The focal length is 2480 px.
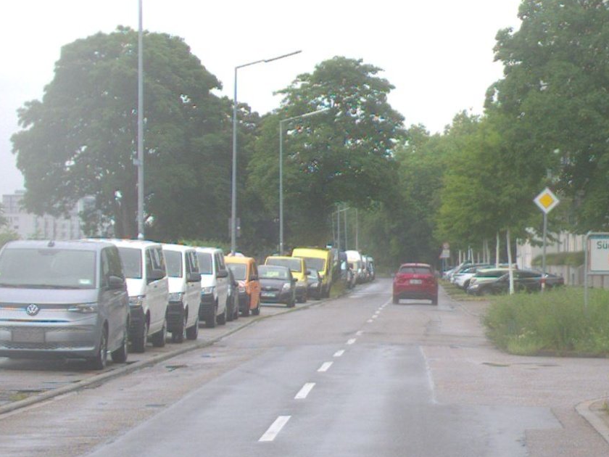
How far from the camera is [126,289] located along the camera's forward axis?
119ft

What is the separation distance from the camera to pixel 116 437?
21117 mm

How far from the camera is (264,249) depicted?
7464 centimetres

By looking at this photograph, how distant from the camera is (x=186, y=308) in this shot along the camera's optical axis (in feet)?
153

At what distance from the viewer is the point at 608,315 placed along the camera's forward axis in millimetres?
42386

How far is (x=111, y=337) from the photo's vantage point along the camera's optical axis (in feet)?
119

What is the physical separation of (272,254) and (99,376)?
42613 millimetres

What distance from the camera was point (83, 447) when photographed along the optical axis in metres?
20.3

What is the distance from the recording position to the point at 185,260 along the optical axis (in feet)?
156

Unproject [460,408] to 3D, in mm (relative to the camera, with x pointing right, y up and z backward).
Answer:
(1553, -1783, -24807)

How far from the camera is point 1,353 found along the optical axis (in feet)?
121

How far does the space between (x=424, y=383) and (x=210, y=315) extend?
22.7m

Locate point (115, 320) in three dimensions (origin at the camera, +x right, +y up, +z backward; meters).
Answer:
(-2.74, -1.33, -36.25)

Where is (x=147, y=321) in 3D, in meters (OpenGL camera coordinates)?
(-2.52, -1.49, -40.16)
